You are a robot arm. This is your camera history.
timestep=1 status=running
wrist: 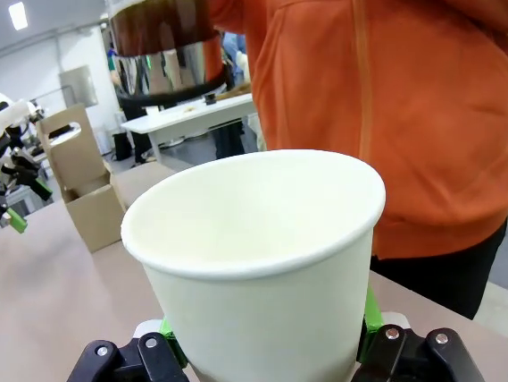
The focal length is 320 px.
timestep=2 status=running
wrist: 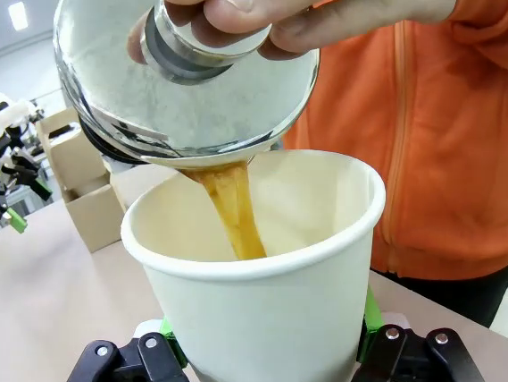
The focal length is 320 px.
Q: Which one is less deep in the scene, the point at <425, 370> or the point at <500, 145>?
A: The point at <425, 370>
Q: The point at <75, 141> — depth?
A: 49.5 cm
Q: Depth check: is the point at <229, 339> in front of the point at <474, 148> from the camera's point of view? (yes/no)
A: Yes
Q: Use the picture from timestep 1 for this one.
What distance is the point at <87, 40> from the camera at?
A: 487.0 cm
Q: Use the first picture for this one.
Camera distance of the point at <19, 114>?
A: 35.1 cm
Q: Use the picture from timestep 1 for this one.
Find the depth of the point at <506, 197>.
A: 25.8 cm
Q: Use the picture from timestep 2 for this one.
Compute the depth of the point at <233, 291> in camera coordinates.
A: 7.2 cm
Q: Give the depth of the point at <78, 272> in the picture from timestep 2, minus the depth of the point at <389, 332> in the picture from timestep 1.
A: 32.3 cm
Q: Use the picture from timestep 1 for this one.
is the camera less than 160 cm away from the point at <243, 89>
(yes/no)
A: No
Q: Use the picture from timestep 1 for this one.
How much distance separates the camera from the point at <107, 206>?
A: 46.7 cm
